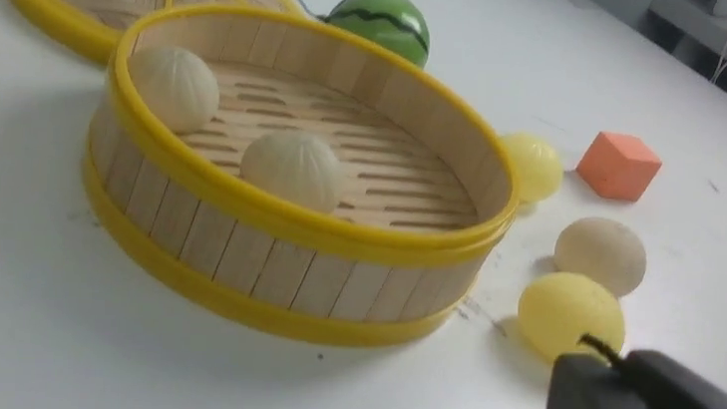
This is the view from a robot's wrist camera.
Query: The spot at pixel (621, 47) vs the spot at pixel (313, 320): is the first one farther from the camera? (Y/N)
Result: Y.
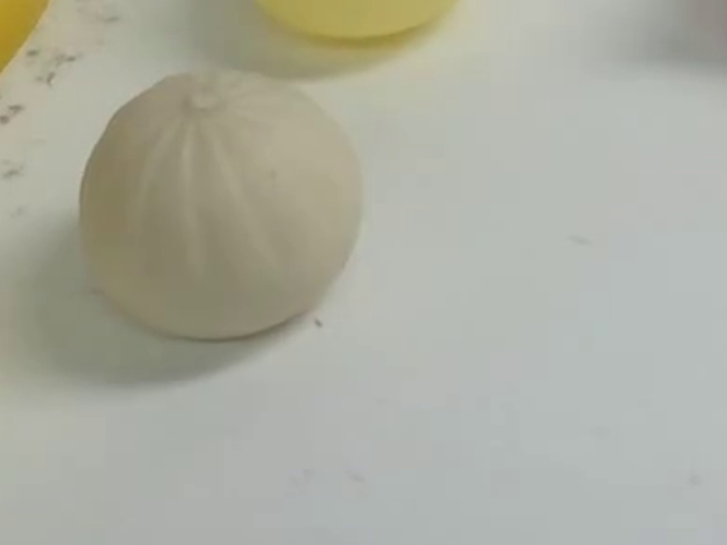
Query: The spot at pixel (98, 313) vs the spot at pixel (104, 78): is the first one farther from the camera? (Y/N)
Result: N.
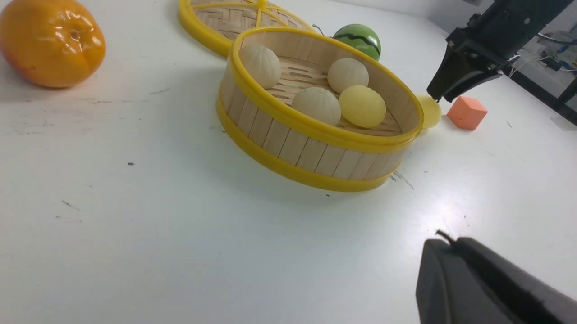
Query: The spot at pixel (173, 249) vs the spot at pixel (424, 184): is the first one farther from the camera? (Y/N)
Result: N.
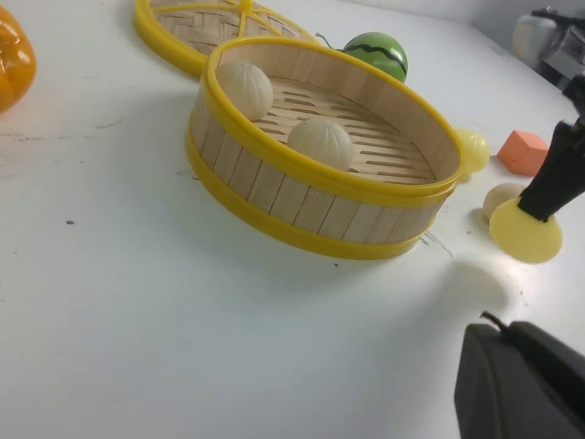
Query: The spot at pixel (559, 178) vs the spot at pixel (37, 34): is the first one farther from the camera? (Y/N)
Result: N.
